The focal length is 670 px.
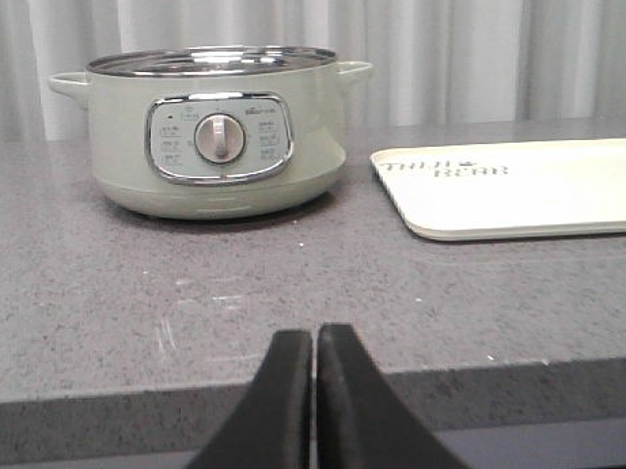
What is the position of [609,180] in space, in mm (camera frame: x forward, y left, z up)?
(658, -290, 54)

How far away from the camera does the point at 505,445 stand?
39.9cm

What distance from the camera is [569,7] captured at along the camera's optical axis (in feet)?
3.114

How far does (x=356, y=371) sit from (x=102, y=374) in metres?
0.302

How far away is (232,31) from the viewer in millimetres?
915

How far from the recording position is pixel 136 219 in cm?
60.3

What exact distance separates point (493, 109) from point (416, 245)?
20.76 inches

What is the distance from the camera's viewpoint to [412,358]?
0.375 metres

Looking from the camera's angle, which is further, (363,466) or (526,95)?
(526,95)

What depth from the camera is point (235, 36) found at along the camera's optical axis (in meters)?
0.917

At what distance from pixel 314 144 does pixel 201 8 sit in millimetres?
451

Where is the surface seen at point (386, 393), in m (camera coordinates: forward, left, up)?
(0.093, -0.010, -0.022)

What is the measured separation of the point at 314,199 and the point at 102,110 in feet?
0.690

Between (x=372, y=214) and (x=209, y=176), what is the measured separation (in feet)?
0.508

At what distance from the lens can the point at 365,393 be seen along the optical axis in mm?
92

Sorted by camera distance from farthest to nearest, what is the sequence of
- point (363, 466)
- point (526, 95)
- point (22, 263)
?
point (526, 95) → point (22, 263) → point (363, 466)

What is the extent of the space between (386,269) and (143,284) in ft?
0.569

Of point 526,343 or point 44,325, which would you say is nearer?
point 526,343

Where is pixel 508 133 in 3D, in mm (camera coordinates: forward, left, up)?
(896, -263, 135)

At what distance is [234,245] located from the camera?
53.9 cm

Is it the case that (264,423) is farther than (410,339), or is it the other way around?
(410,339)

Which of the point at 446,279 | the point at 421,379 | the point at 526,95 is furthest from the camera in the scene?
the point at 526,95

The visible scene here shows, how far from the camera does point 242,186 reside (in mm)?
548
